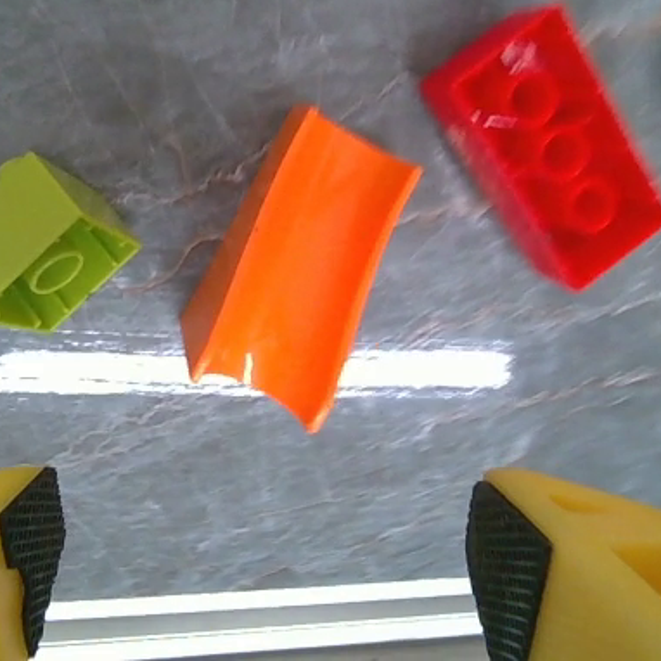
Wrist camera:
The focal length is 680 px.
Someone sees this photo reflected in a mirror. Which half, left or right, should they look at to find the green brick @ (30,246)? right
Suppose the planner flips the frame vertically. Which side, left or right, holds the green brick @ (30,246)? left
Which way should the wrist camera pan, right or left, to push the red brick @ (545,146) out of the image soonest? left
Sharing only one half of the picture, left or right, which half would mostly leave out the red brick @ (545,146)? left
